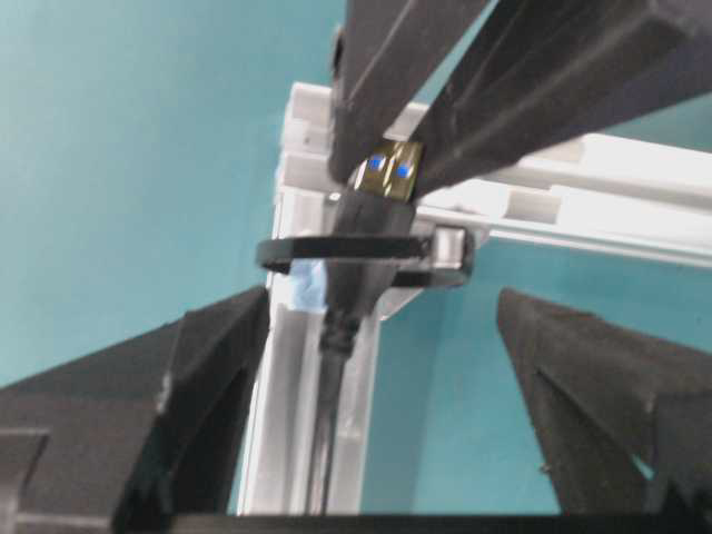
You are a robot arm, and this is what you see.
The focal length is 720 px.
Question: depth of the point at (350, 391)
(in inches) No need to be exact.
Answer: 7 inches.

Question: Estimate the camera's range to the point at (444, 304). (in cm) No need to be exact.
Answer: 23 centimeters.

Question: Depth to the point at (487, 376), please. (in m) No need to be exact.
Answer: 0.23 meters.

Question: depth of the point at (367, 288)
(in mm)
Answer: 145 millimeters.

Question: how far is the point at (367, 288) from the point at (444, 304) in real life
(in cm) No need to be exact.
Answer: 8 centimeters.

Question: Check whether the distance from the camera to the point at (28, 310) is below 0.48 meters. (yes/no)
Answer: Yes.

